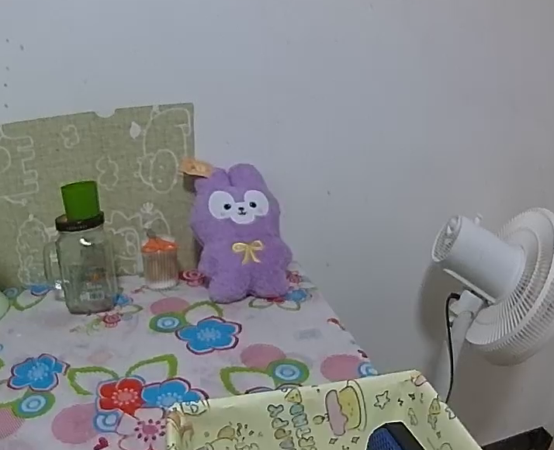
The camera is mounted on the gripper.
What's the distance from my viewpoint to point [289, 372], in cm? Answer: 51.2 cm
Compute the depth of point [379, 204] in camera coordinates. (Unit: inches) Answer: 34.4 in
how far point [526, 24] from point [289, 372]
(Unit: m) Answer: 0.873 m
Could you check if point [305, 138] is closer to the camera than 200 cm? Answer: yes
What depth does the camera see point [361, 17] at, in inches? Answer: 30.6 in
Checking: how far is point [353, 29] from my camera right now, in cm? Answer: 78.0 cm
